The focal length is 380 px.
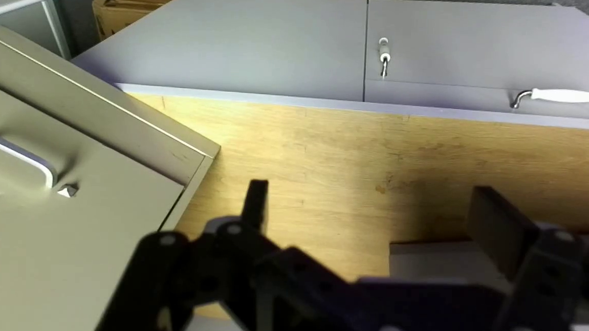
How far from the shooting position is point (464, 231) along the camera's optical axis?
67.9 centimetres

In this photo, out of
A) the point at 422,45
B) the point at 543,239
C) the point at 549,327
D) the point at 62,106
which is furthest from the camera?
the point at 422,45

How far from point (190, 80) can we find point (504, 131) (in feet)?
1.724

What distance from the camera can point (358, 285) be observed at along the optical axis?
0.275ft

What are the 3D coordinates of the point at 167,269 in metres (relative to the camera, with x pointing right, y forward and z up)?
(-0.033, 0.096, -0.027)

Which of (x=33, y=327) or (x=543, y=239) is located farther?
(x=33, y=327)

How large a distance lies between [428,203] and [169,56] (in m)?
0.569

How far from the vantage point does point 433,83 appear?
0.678 m

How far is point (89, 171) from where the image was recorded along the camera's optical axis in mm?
489

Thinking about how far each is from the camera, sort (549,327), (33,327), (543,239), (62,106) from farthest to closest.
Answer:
1. (62,106)
2. (33,327)
3. (543,239)
4. (549,327)

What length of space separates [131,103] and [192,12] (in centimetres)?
41.2

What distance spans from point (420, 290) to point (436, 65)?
711 millimetres

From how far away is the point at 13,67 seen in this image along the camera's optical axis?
0.539 m

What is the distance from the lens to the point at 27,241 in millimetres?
400

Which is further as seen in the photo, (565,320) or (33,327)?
(33,327)

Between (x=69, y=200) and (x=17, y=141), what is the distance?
0.346ft

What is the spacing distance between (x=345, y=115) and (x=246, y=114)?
0.159 metres

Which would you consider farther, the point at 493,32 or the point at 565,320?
the point at 493,32

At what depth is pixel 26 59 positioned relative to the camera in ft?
1.840

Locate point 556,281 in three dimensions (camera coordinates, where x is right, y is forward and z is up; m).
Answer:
(0.061, 0.088, -0.027)

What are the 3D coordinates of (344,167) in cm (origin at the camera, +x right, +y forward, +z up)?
(8.5, 63.9, -0.3)

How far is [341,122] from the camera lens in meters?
0.592

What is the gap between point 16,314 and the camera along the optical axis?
1.163 feet
